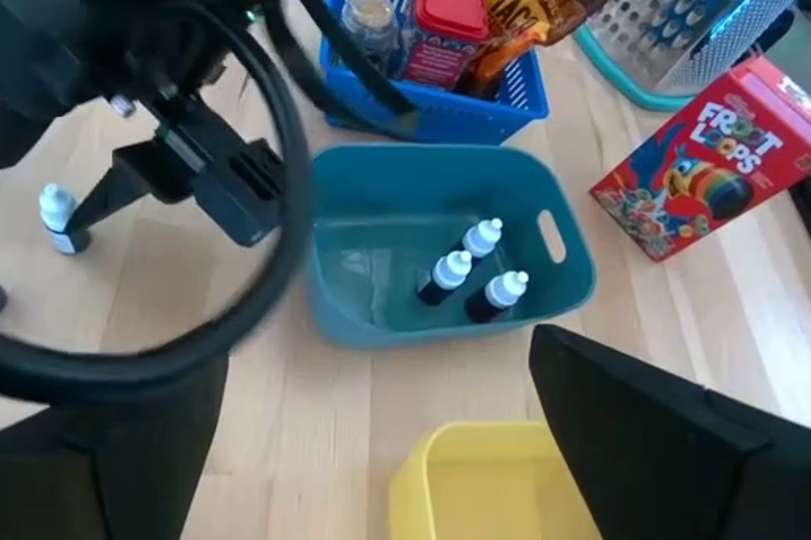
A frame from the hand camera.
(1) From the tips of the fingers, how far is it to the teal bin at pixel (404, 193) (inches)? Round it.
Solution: 8 inches
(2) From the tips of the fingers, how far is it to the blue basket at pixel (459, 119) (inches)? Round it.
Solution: 10 inches
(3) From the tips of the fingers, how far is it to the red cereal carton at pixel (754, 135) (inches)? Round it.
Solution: 12 inches
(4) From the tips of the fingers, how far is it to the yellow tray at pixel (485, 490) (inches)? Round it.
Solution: 8 inches
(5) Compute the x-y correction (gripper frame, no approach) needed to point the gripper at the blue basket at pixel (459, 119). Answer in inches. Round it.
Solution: 3 inches right; 1 inch up
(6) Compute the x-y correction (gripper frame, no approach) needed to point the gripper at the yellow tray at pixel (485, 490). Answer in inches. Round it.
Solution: 3 inches right; 6 inches down
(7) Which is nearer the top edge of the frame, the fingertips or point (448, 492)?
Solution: the fingertips
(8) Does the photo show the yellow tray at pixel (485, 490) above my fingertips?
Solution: no
